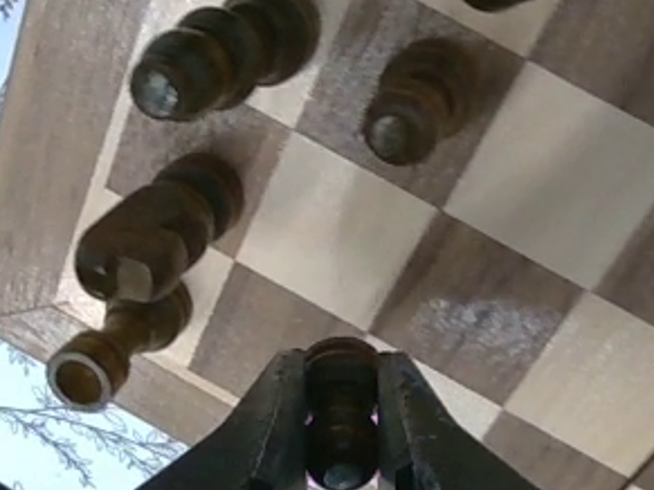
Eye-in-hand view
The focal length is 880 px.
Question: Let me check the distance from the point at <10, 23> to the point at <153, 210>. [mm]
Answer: 77 millimetres.

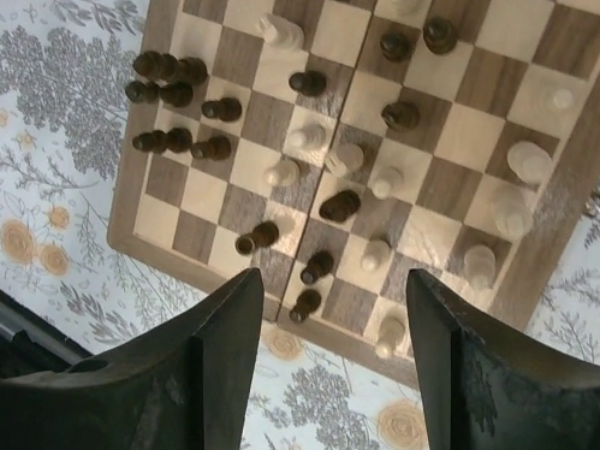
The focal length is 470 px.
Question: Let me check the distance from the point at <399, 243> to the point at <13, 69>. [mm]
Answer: 335 millimetres.

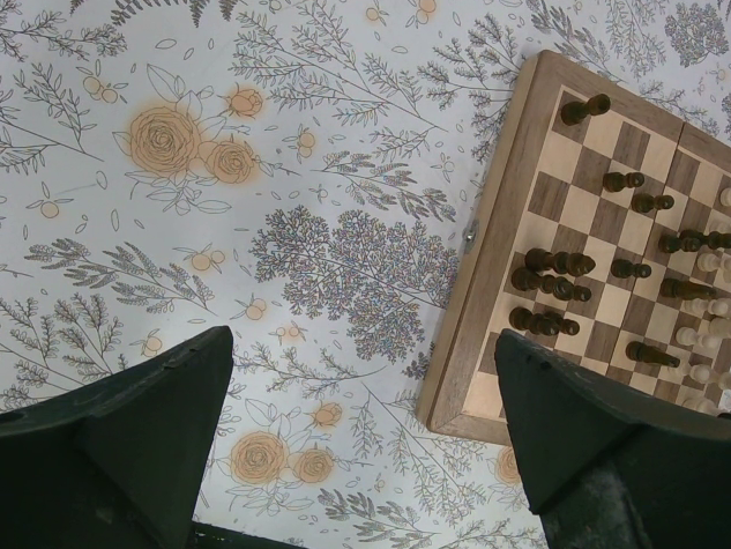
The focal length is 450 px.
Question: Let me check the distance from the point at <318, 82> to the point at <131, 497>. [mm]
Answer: 275 millimetres.

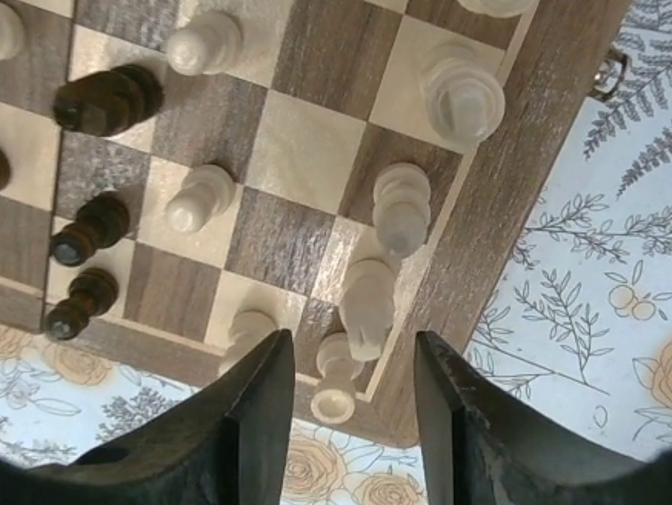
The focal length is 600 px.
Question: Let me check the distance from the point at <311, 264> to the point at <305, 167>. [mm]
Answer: 32 millimetres.

